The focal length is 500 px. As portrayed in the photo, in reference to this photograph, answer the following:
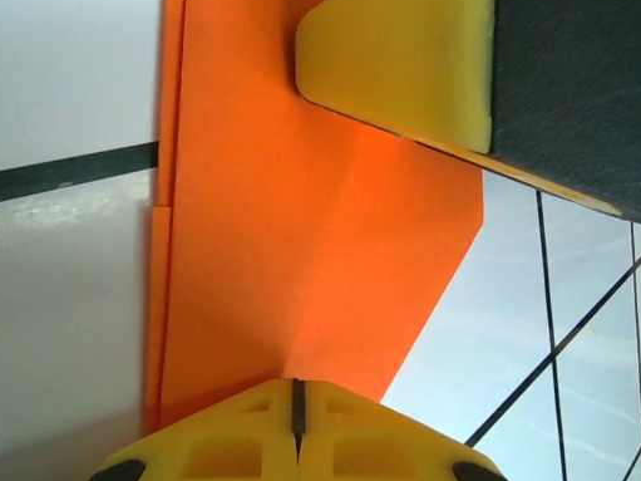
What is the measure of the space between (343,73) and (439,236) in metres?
0.062

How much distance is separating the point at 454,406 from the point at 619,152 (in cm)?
9.4

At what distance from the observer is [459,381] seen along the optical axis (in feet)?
0.480

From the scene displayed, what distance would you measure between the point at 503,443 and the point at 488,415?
16 millimetres

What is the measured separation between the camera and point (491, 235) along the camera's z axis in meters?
0.155

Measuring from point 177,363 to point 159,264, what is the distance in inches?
0.68

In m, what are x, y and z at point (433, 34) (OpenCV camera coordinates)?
(0.017, -0.031, 0.074)

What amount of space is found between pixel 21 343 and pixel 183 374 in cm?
2.6

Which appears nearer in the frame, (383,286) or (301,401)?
(301,401)

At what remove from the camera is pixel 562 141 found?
0.236ft

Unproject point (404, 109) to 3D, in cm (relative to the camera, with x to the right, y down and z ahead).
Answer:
(1.3, -2.1, 7.9)

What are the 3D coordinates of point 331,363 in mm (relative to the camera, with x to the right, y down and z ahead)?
(2, 26, 108)

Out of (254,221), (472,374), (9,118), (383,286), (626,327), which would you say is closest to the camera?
(9,118)

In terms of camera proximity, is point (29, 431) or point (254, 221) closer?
point (29, 431)

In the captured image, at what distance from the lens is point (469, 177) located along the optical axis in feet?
0.468

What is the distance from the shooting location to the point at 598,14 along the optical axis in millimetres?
68

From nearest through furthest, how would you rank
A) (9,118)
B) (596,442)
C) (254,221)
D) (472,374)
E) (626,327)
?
(9,118)
(254,221)
(472,374)
(596,442)
(626,327)

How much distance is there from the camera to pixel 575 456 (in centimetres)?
21.1

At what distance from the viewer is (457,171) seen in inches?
5.44

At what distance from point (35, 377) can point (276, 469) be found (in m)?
0.036

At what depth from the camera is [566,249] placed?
0.196 metres

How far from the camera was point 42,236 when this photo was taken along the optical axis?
0.220 ft
